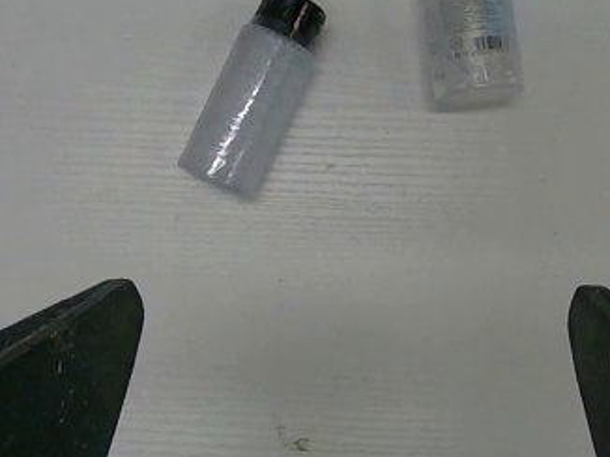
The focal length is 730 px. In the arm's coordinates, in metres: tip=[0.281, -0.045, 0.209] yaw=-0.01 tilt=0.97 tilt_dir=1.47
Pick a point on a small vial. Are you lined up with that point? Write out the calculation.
Small vial: at (262, 81)
Going straight down, the gripper lands at: (319, 282)
Gap right in the image ≈ -0.026 m
Gap up in the image ≈ 0.086 m
Image right, in the arm's axes = (cos(yaw), sin(yaw)) = (cos(-0.01), sin(-0.01)) = (1.000, -0.010)
Image up, in the arm's axes = (-sin(yaw), cos(yaw)) = (0.010, 1.000)
Move = gap right * image right + gap up * image up = -0.026 * (1.000, -0.010) + 0.086 * (0.010, 1.000) = (-0.025, 0.086) m
Target = tip + move = (0.281, -0.045) + (-0.025, 0.086) = (0.256, 0.041) m
Distance to move = sqrt((-0.025)^2 + 0.086^2) = 0.090 m
Lined up (within 0.02 m)? 0.090 >= 0.02, so no
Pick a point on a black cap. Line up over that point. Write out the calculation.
Black cap: at (287, 14)
Going straight down, the gripper lands at: (319, 282)
Gap right in the image ≈ -0.015 m
Gap up in the image ≈ 0.116 m
Image right, in the arm's axes = (cos(yaw), sin(yaw)) = (cos(-0.01), sin(-0.01)) = (1.000, -0.010)
Image up, in the arm's axes = (-sin(yaw), cos(yaw)) = (0.010, 1.000)
Move = gap right * image right + gap up * image up = -0.015 * (1.000, -0.010) + 0.116 * (0.010, 1.000) = (-0.014, 0.116) m
Target = tip + move = (0.281, -0.045) + (-0.014, 0.116) = (0.267, 0.071) m
Distance to move = sqrt((-0.014)^2 + 0.116^2) = 0.117 m
Lined up already (within 0.02 m)? 0.117 >= 0.02, so no
